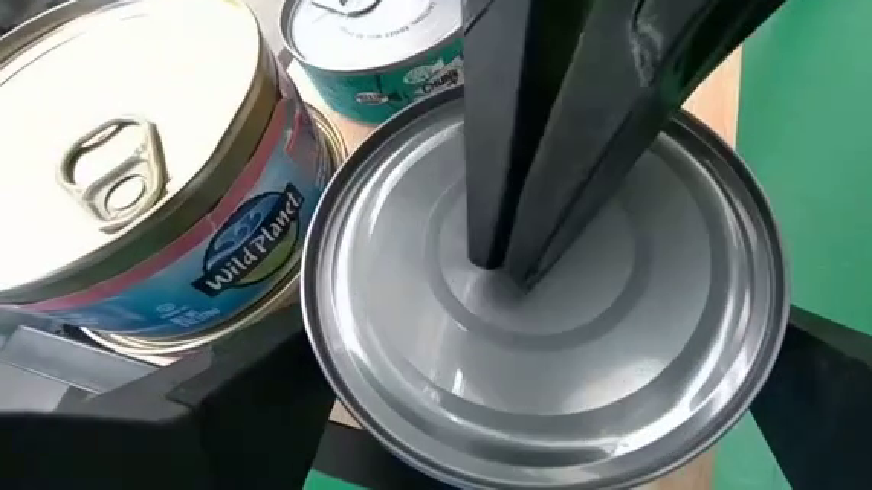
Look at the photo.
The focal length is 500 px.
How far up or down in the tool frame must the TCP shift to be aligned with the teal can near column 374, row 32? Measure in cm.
You'd move 5.8 centimeters up.
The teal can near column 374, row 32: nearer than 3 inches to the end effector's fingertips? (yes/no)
no
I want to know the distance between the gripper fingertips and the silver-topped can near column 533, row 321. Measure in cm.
Around 3.2 centimeters to the silver-topped can near column 533, row 321.
